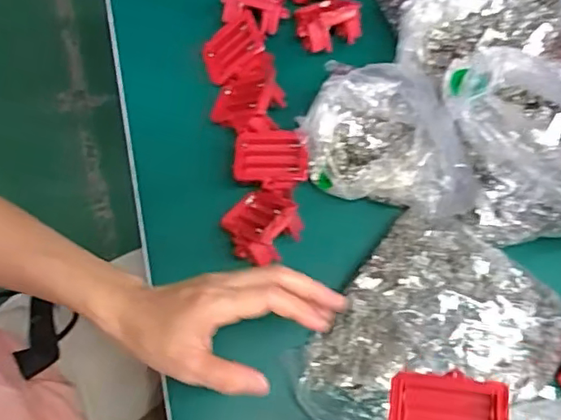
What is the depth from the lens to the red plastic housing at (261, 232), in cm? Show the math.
Edge pixels: (233, 253), (293, 199)
Real size across the line of sight ~ 7.0 cm
Size in pixels = sqrt((293 - 233)**2 + (253 - 199)**2) = 81 px
Focal length ~ 570 px
Depth = focal length * real size / size in pixels = 570 * 7.0 / 81 = 49.3 cm
